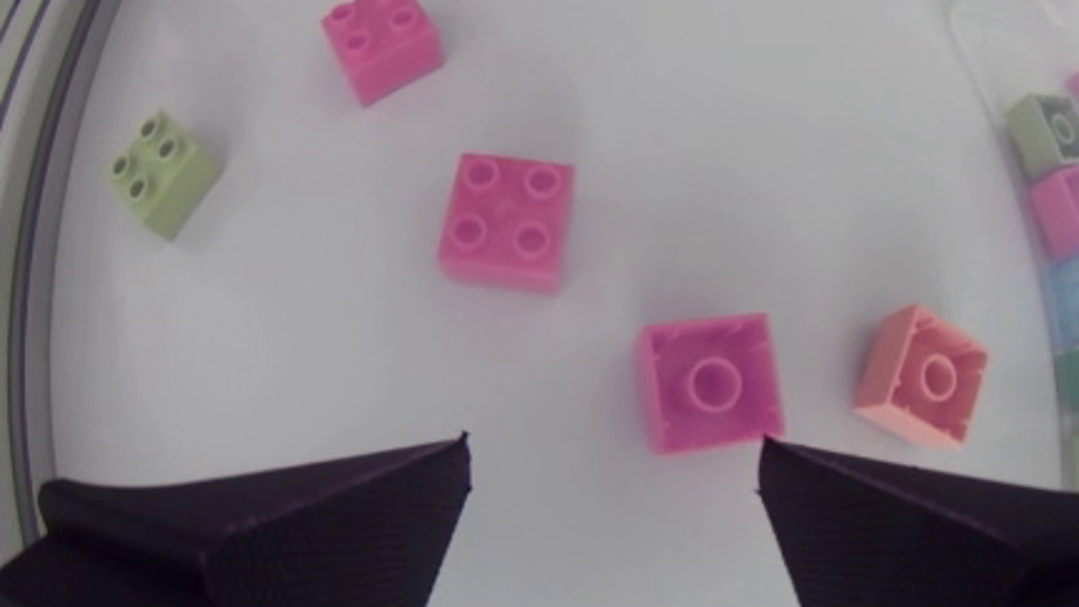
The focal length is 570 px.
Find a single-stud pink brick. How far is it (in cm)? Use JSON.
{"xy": [703, 360], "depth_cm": 13.9}
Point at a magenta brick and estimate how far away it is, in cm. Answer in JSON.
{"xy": [380, 33], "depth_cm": 15.1}
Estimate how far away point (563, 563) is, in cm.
14.1
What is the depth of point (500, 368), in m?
0.15
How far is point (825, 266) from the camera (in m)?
0.17
